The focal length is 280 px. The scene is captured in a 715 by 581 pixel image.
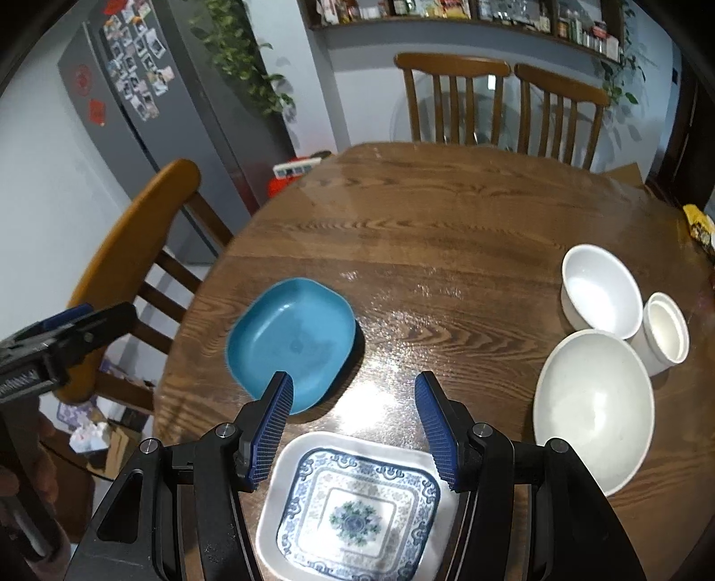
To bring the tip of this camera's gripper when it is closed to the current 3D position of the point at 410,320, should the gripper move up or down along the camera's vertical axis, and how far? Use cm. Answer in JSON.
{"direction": "up", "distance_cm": 2.2}

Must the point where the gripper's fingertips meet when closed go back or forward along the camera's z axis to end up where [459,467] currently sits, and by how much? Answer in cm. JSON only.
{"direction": "back", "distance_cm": 6.4}

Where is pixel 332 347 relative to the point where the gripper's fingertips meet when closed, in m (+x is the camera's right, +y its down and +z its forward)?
(-0.023, 0.003, 0.135)

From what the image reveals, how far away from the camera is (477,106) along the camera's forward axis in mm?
850

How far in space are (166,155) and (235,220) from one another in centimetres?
45.2

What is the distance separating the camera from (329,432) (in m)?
0.210

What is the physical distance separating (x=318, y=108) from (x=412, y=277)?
111.3cm

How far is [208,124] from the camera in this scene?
724 mm

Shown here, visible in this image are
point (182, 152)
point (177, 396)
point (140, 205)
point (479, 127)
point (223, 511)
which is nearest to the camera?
point (223, 511)

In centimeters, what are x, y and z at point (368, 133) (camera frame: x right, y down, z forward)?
(6.7, -87.9, 121.0)

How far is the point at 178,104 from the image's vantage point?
61.6 centimetres

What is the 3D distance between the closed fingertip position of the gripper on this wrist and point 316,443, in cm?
11.5

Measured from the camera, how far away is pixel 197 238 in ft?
4.261

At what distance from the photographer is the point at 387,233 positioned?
341 mm

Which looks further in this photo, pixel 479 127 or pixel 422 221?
pixel 479 127

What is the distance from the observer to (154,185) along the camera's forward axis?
33.7 centimetres

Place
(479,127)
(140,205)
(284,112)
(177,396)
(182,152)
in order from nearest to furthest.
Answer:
(177,396) → (140,205) → (182,152) → (479,127) → (284,112)

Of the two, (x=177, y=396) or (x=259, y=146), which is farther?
(x=259, y=146)

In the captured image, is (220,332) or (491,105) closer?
(220,332)

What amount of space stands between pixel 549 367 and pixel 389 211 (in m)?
0.281

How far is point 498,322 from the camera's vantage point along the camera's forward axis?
25.1cm

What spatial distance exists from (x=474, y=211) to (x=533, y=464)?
34.6 cm

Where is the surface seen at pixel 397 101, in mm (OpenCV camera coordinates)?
(198, -948, 1015)

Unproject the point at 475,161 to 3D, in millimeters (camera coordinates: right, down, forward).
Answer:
(214, -255, 406)

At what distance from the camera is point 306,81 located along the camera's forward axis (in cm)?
86.9

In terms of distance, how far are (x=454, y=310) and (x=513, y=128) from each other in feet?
3.767

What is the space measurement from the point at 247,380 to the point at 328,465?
11.4 centimetres
